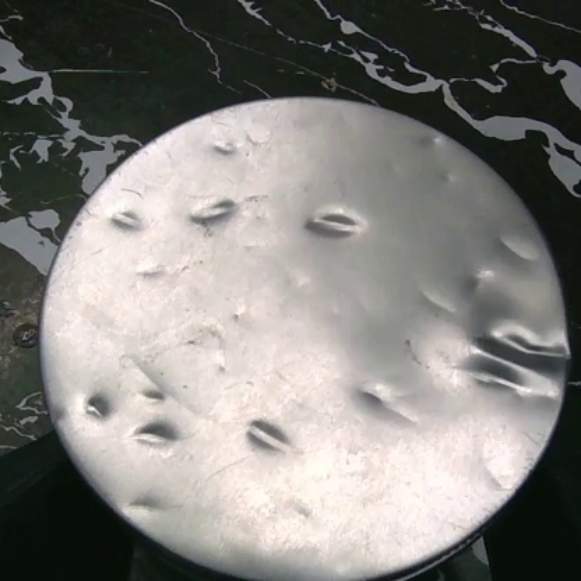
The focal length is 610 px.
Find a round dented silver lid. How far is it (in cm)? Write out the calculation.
Position in the image: (302, 335)
Opposite edges: (42, 341), (566, 341)
Size in the image = 566 − 42 = 524 px
Real size ≈ 7.8 cm
Distance = focal length × real size ÷ size in the image = 610 × 7.8 ÷ 524 = 9.1 cm
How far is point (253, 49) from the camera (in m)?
0.213
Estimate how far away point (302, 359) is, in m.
0.088
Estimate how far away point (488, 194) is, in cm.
10.0
